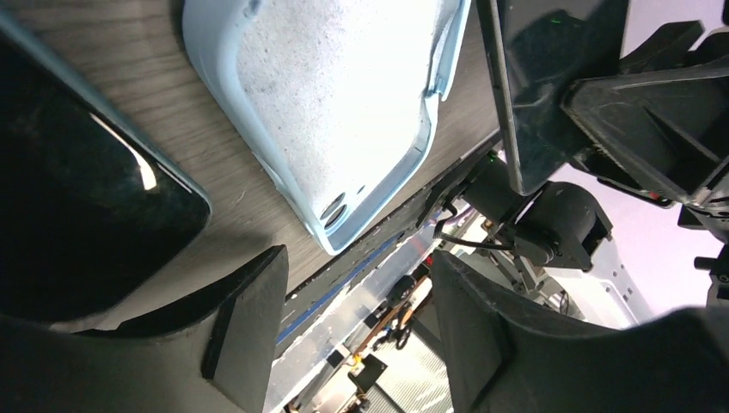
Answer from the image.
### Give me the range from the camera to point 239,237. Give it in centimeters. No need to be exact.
~12 cm

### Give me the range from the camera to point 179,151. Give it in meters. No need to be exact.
~0.08 m

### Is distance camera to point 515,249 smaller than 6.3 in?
no

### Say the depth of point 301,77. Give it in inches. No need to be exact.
~3 in

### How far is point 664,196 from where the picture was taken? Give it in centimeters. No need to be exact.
~18 cm

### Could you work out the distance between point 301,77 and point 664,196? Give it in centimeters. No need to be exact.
~19 cm

